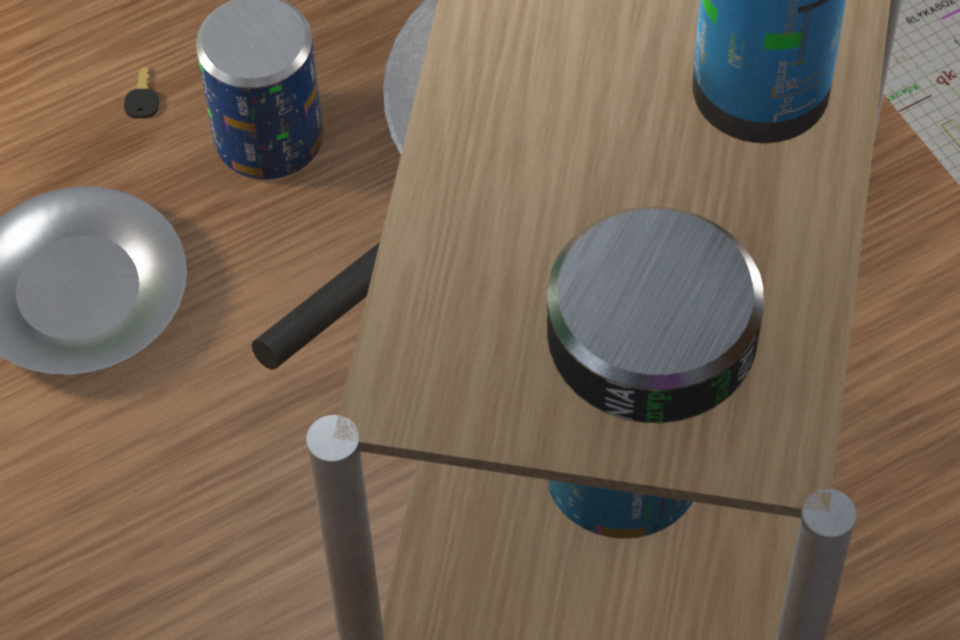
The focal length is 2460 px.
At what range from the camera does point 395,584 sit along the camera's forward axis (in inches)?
47.50

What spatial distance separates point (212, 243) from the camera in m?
1.616

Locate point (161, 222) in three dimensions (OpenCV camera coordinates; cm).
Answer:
(-20.8, -6.4, 160.9)

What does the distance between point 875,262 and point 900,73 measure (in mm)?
934

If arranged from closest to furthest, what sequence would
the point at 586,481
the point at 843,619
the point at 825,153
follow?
the point at 586,481 < the point at 825,153 < the point at 843,619

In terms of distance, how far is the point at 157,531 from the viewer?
4.941 feet

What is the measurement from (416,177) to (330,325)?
1.618 ft

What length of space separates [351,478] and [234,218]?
0.665 meters

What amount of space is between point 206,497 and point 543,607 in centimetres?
37.8

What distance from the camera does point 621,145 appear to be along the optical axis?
1.044 m

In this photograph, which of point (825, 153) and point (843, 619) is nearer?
point (825, 153)

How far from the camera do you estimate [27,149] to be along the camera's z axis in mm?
1659

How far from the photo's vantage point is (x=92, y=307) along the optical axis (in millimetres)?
1587

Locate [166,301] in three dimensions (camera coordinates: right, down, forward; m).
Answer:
(-0.201, -0.012, 1.578)

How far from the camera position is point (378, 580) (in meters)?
1.486

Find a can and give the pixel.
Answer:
(654,314)

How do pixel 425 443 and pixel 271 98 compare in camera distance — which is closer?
pixel 425 443

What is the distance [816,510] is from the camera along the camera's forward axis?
95.1cm
